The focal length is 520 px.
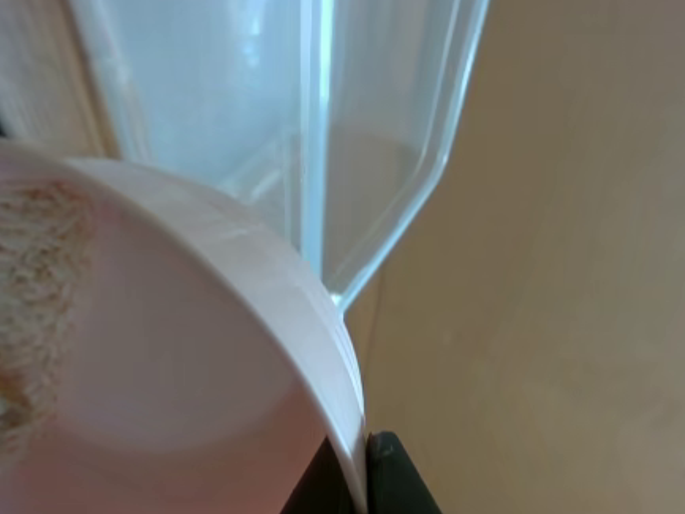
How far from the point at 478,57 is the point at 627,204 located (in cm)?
22.1

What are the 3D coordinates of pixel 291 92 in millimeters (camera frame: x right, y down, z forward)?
(-33, -109, 344)

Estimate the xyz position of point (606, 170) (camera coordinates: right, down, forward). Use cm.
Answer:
(27.4, -9.0, 52.3)

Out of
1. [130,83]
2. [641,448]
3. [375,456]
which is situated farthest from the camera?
[641,448]

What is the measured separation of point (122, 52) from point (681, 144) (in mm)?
483

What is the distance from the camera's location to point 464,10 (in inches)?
11.60

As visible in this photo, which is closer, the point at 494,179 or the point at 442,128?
the point at 442,128

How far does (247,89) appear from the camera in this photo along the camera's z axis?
0.30 m

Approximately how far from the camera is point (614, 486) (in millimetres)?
822

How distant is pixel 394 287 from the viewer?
80.8 centimetres

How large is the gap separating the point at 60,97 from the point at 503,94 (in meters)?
0.45

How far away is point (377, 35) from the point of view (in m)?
0.34

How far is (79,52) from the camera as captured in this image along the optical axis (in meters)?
0.20

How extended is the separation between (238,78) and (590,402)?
0.69 metres

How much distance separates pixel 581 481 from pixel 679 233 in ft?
1.77

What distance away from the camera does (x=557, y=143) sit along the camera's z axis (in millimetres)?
534

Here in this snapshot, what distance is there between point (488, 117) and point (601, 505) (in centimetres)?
72.9

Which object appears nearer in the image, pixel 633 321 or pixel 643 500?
pixel 633 321

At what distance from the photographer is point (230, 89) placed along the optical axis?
0.29m

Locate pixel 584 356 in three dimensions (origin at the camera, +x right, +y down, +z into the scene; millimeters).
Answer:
(333, 137, 688)

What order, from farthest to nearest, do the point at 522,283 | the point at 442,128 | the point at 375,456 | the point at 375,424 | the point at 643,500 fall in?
the point at 375,424, the point at 643,500, the point at 522,283, the point at 442,128, the point at 375,456

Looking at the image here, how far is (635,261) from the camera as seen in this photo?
0.57 m

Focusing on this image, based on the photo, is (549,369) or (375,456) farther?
(549,369)
